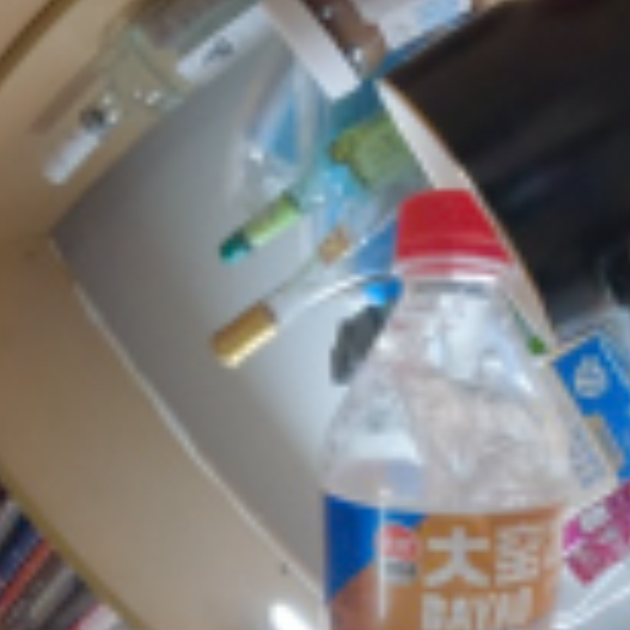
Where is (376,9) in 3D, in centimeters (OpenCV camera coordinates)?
(2.4, -18.0, 27.3)

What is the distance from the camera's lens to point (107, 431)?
51.1cm

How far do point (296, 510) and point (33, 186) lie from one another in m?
0.571

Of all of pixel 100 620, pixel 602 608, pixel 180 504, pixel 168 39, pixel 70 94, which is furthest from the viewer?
pixel 602 608

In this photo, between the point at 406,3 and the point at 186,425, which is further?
the point at 186,425

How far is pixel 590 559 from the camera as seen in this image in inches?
19.27

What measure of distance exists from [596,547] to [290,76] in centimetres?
55.9

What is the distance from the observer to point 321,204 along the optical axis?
0.405 m

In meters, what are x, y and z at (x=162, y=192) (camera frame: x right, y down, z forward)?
(-0.219, -0.176, 0.717)

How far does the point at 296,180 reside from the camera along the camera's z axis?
42.7 cm

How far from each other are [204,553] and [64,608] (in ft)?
0.576

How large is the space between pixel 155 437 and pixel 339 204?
34.3cm

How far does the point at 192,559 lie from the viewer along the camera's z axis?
483 mm

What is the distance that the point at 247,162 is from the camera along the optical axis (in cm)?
42.0

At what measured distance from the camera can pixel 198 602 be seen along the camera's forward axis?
445 millimetres

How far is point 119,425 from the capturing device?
0.536 m

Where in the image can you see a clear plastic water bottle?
(443, 565)

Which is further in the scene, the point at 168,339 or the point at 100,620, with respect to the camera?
the point at 168,339
